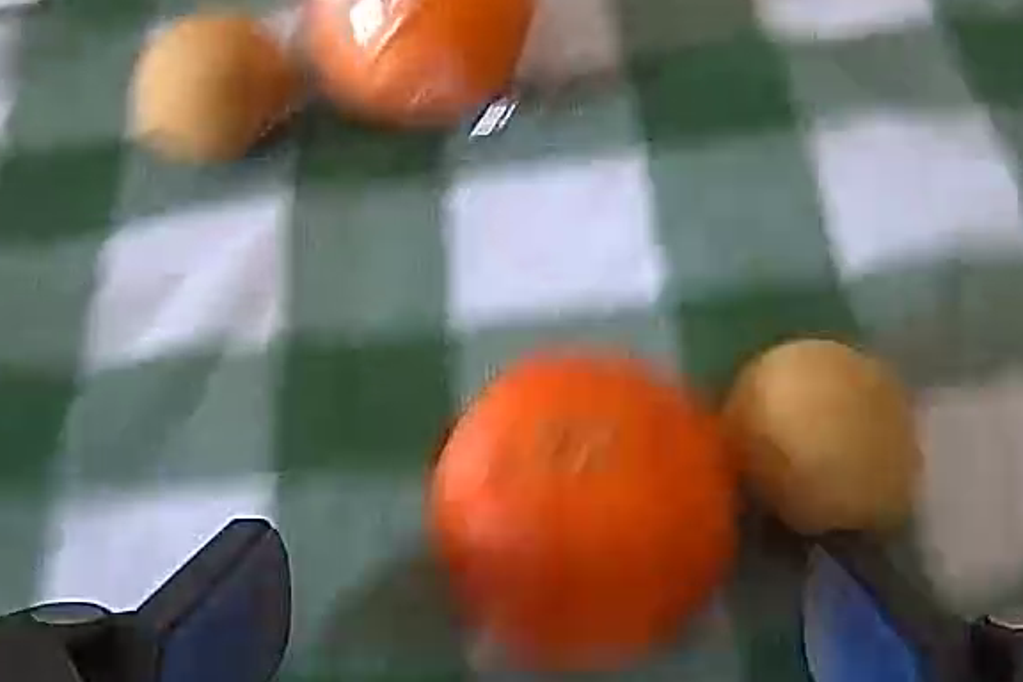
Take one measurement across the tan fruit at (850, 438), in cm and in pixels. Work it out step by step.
Physical size ≈ 2.3 cm
Edge pixels: (730, 438), (919, 438)
Apparent size = 919 − 730 = 189 px
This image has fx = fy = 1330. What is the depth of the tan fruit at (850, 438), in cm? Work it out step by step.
Depth = focal length × physical size / apparent size = 1330 × 2.3 / 189 = 16.2 cm
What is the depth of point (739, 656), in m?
0.15
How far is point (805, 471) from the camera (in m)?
0.15
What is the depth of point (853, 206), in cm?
20.7
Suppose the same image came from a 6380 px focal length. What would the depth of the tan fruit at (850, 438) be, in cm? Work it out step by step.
Depth = focal length × physical size / apparent size = 6380 × 2.3 / 189 = 77.6 cm
